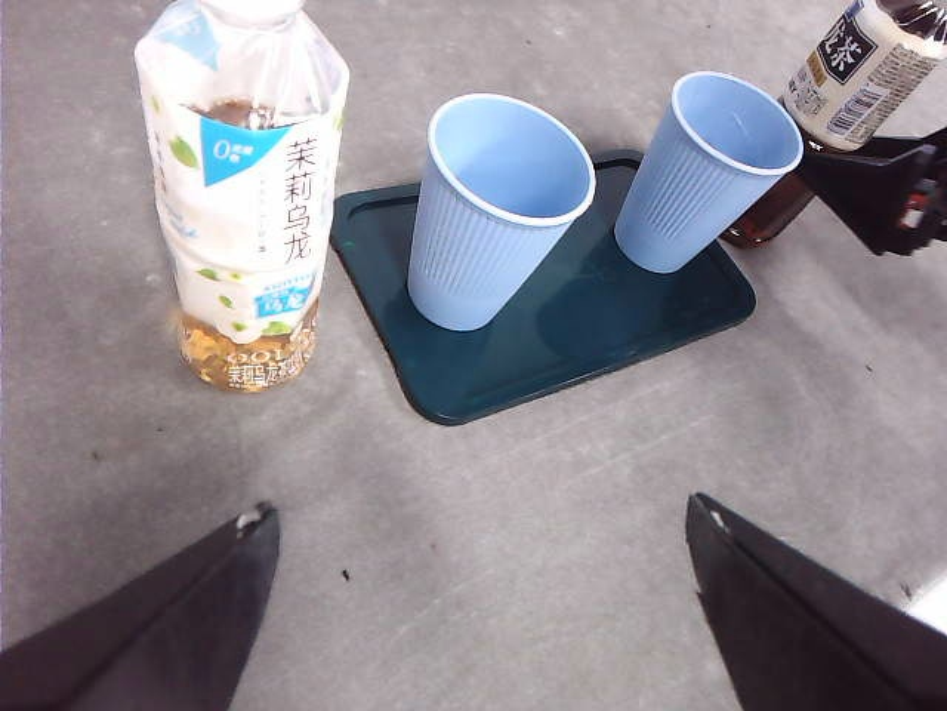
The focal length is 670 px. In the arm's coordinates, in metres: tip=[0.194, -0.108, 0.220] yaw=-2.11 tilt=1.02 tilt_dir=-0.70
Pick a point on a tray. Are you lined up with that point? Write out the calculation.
Tray: at (589, 314)
Spot straight below the gripper: (370, 708)
Offset right in the image ≈ 0.114 m
Offset up in the image ≈ 0.222 m
Image right, in the arm's axes = (cos(yaw), sin(yaw)) = (cos(-2.11), sin(-2.11)) = (-0.513, -0.858)
Image up, in the arm's axes = (-sin(yaw), cos(yaw)) = (0.858, -0.513)
Move = offset right × image right + offset up × image up = 0.114 × (-0.513, -0.858) + 0.222 × (0.858, -0.513) = (0.132, -0.212) m
Target = tip + move = (0.194, -0.108) + (0.132, -0.212) = (0.326, -0.320) m
Length of the move = √(0.132² + (-0.212)²) = 0.250 m
Lined up (within 0.02 m)? 0.250 ≥ 0.02, so no
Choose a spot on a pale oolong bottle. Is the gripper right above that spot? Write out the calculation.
Pale oolong bottle: at (244, 82)
Spot straight below the gripper: (370, 708)
Offset right in the image ≈ -0.070 m
Offset up in the image ≈ 0.134 m
Image right, in the arm's axes = (cos(yaw), sin(yaw)) = (cos(-2.11), sin(-2.11)) = (-0.513, -0.858)
Image up, in the arm's axes = (-sin(yaw), cos(yaw)) = (0.858, -0.513)
Move = offset right × image right + offset up × image up = -0.070 × (-0.513, -0.858) + 0.134 × (0.858, -0.513) = (0.151, -0.009) m
Target = tip + move = (0.194, -0.108) + (0.151, -0.009) = (0.345, -0.117) m
Length of the move = √(0.151² + (-0.009)²) = 0.151 m
Lined up (within 0.02 m)? 0.151 ≥ 0.02, so no
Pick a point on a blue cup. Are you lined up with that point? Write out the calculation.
Blue cup: at (682, 184)
Spot straight below the gripper: (370, 708)
Offset right in the image ≈ 0.146 m
Offset up in the image ≈ 0.264 m
Image right, in the arm's axes = (cos(yaw), sin(yaw)) = (cos(-2.11), sin(-2.11)) = (-0.513, -0.858)
Image up, in the arm's axes = (-sin(yaw), cos(yaw)) = (0.858, -0.513)
Move = offset right × image right + offset up × image up = 0.146 × (-0.513, -0.858) + 0.264 × (0.858, -0.513) = (0.152, -0.261) m
Target = tip + move = (0.194, -0.108) + (0.152, -0.261) = (0.346, -0.369) m
Length of the move = √(0.152² + (-0.261)²) = 0.302 m
Lined up (within 0.02 m)? 0.302 ≥ 0.02, so no
